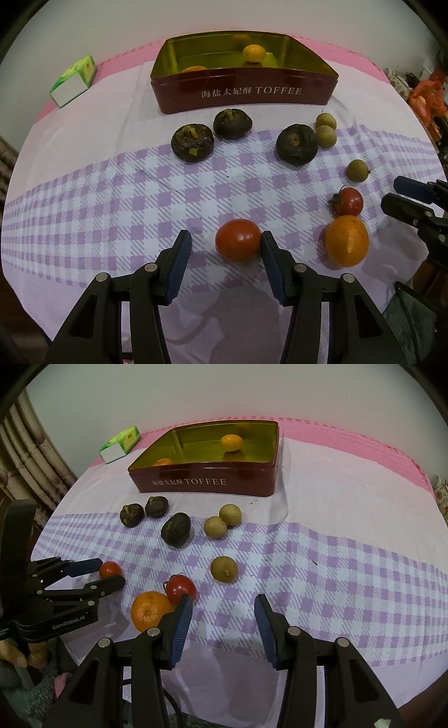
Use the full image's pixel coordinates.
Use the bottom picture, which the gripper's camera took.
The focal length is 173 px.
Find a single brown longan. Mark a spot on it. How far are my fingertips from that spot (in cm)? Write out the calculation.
Where the fingertips would meet: pixel (224, 601), depth ≈ 12.9 cm
Single brown longan: pixel (224, 569), depth ≈ 14.9 cm
Ahead = object depth − fingertip depth = 14.9 − 12.9 = 2.0 cm
Right of the fingertips ≈ 0.0 cm
Down from the fingertips ≈ -2.3 cm
Straight-line distance = √(ahead² + right² + down²) = √(2.0² + 0.0² + (-2.3)²) = 3.0 cm
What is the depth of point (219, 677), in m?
0.122
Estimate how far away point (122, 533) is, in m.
0.226
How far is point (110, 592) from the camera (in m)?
0.155
